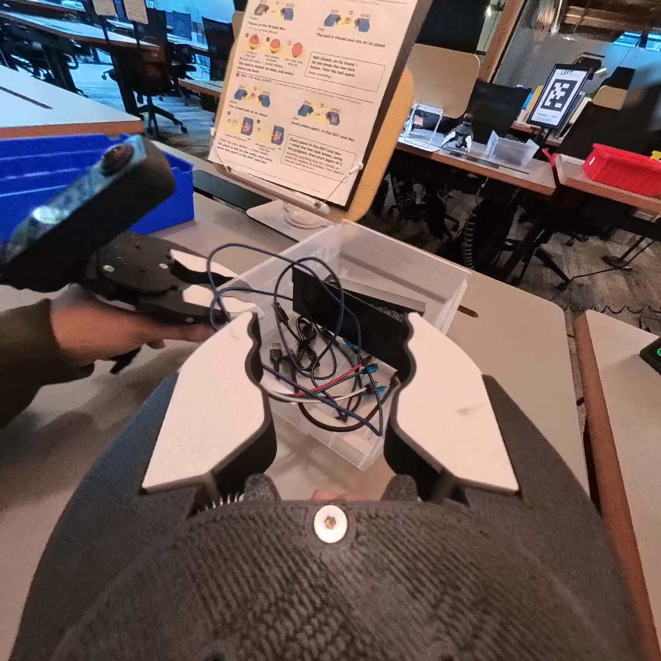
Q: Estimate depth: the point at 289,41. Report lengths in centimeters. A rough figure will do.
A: 45 centimeters
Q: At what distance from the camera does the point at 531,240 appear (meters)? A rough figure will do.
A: 1.72 meters
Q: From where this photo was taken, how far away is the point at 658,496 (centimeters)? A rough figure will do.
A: 29 centimeters
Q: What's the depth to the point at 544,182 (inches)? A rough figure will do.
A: 52 inches
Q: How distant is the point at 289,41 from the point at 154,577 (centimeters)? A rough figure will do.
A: 65 centimeters
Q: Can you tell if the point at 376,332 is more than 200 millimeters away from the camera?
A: Yes
